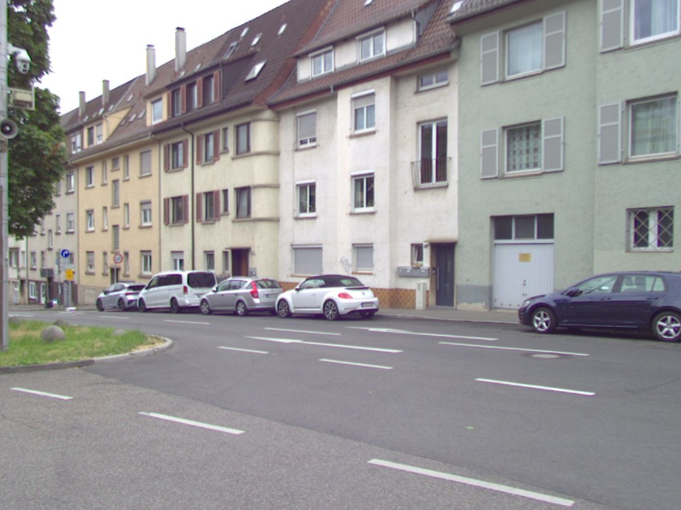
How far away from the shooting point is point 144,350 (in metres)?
12.6

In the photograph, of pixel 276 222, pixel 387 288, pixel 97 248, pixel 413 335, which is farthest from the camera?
pixel 97 248

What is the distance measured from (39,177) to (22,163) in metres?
0.62

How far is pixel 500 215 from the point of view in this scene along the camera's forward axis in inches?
823

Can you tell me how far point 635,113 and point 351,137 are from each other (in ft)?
34.8

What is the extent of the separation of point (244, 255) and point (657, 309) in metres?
20.2

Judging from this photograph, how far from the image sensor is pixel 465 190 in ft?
71.8

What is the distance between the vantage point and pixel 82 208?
44.7 m

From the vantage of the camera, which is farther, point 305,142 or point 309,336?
point 305,142

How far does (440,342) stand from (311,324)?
23.4 ft

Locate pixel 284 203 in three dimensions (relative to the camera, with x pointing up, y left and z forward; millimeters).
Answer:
(2305, 2611, 28849)

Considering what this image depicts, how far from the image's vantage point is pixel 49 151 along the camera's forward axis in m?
14.0

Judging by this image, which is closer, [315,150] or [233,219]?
[315,150]

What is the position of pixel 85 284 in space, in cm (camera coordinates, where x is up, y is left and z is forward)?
(-210, 1855, 4430)

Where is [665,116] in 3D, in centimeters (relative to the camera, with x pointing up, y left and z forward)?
(351, -844, 1740)

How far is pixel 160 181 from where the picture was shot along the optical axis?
35848 millimetres

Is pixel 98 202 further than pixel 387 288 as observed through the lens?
Yes

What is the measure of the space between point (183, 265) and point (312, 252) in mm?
9619

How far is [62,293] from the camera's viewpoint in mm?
47769

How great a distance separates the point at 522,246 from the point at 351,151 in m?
7.97

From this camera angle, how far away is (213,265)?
32518 millimetres

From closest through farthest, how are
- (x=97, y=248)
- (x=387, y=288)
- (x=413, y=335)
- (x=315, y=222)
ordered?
(x=413, y=335), (x=387, y=288), (x=315, y=222), (x=97, y=248)

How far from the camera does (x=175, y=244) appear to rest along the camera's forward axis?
34.6 m
